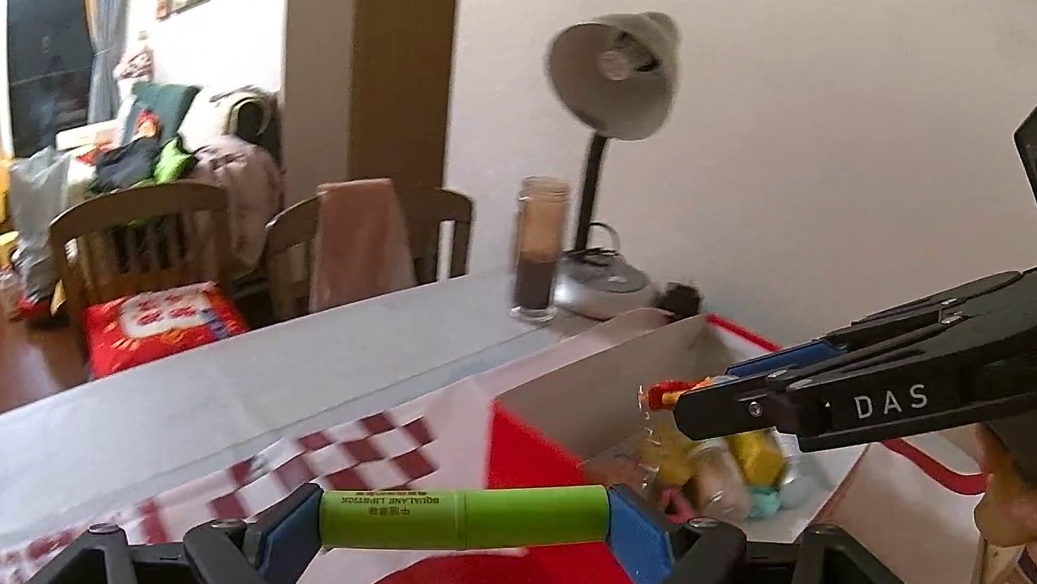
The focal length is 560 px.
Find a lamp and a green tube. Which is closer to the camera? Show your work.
Lamp: at (612, 67), depth ≈ 51.6 cm
Green tube: at (493, 516), depth ≈ 13.9 cm
Depths: 13.9 < 51.6
Answer: green tube
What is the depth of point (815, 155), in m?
0.652
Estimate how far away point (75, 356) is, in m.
1.779
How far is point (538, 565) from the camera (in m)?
0.382
